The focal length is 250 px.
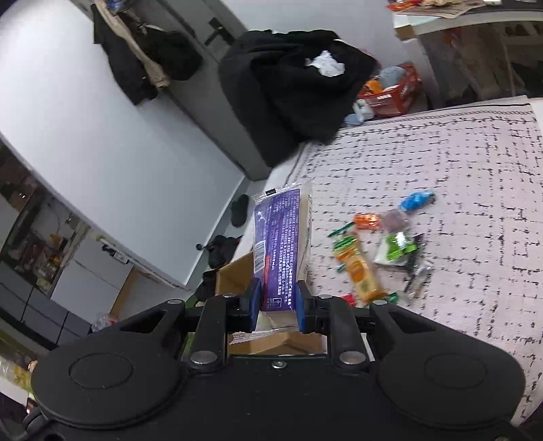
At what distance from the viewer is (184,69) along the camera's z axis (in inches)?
42.33

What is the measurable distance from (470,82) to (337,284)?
0.82 m

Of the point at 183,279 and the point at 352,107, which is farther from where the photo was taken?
the point at 183,279

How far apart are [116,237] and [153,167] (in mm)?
465

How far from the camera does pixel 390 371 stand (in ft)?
0.16

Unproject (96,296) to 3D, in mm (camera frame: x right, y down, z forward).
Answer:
(-1798, 721, 1945)

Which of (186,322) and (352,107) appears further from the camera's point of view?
(352,107)

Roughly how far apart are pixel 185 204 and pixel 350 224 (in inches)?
50.75

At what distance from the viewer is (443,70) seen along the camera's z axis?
0.66m

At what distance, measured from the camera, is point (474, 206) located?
311mm

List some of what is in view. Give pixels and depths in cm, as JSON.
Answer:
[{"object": "flat purple packet", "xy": [277, 244], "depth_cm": 15.3}]

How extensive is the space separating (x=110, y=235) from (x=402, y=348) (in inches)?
57.21

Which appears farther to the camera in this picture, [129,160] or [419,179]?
[129,160]

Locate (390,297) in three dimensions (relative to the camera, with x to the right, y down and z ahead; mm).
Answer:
(158, 104, 326)

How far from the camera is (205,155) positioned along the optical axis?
162.2 centimetres

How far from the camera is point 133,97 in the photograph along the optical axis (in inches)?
46.90

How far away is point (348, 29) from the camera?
0.74 meters

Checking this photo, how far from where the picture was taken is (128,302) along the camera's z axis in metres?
2.04
